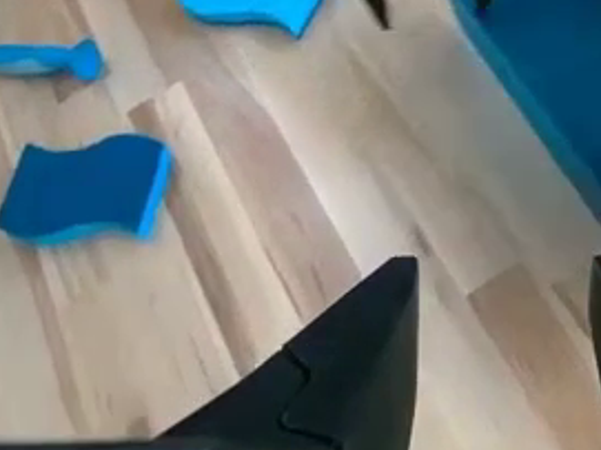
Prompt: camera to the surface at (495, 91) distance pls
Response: I'd estimate 44.5 centimetres.

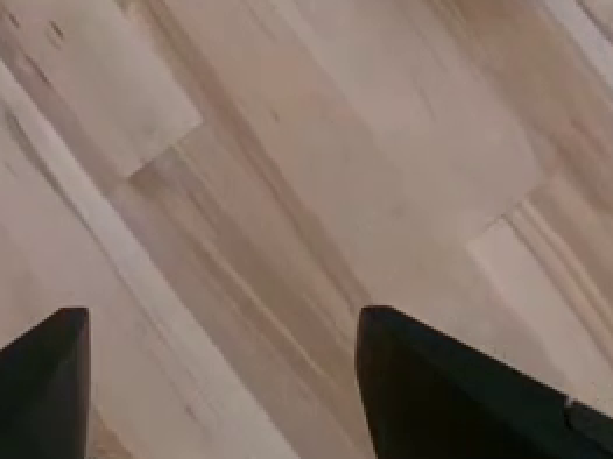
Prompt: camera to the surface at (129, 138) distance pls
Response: I'd estimate 25.3 centimetres.

